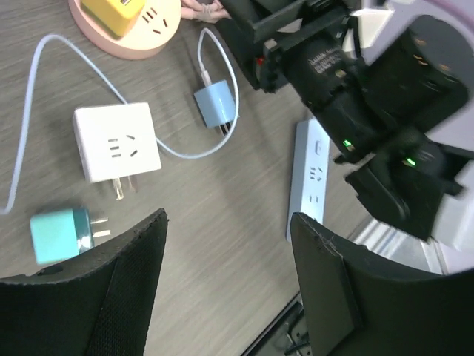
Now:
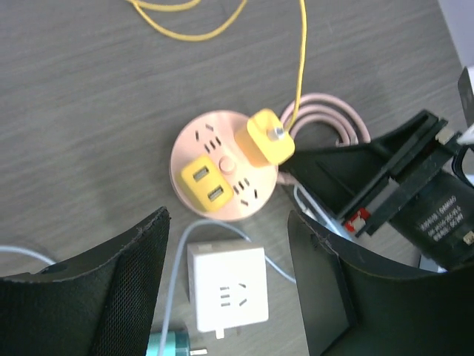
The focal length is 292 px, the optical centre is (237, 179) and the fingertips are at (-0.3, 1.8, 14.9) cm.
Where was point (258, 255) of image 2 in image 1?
[145, 110]
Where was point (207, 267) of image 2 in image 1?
[91, 119]
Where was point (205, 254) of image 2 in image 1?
[87, 107]
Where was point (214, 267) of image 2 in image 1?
[99, 120]
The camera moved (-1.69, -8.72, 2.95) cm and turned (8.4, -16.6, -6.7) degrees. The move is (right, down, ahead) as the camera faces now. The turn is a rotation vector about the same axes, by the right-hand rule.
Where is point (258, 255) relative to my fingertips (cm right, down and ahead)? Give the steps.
Same point in image 1: (145, 110)
Lens distortion: small
With the camera's turn undone = (145, 110) rotated by (-8.4, 16.6, 6.7) degrees = (239, 151)
Disparity in y = 151 − 255 = -104 px
Pixels from centre = 151 − 179 = -28 px
Depth = (focal length × move down − pixels from centre × move ahead) / disparity = (292 × (-8.72) − (-28) × 2.95) / (-104) = (-2546.24 − (-82.6)) / (-104) = -2463.64 / (-104) = 23.7 cm
Right of the camera = (x − centre x) × depth / focal length = (258 − 237) × 23.7 / 292 = 1.7 cm
Down from the camera = (y − centre y) × depth / focal length = (255 − 179) × 23.7 / 292 = 6.2 cm
Offset = (right, down, depth) − fingertips = (1.7, 6.2, 23.7) − (-0.3, 1.8, 14.9) = (2.0, 4.4, 8.8) cm
Between the fingers? no
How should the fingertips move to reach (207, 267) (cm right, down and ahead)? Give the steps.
Same point in image 1: (91, 119)
Lens distortion: small
With the camera's turn undone = (91, 119) rotated by (-8.4, 16.6, 6.7) degrees = (192, 156)
Disparity in y = 156 − 267 = -111 px
Pixels from centre = 156 − 179 = -23 px
Depth = (focal length × move down − pixels from centre × move ahead) / disparity = (292 × (-8.72) − (-23) × 2.95) / (-111) = (-2546.24 − (-67.85)) / (-111) = -2478.39 / (-111) = 22.3 cm
Right of the camera = (x − centre x) × depth / focal length = (207 − 237) × 22.3 / 292 = -2.3 cm
Down from the camera = (y − centre y) × depth / focal length = (267 − 179) × 22.3 / 292 = 6.7 cm
Offset = (right, down, depth) − fingertips = (-2.3, 6.7, 22.3) − (-0.3, 1.8, 14.9) = (-2.0, 4.9, 7.4) cm
Between the fingers? no
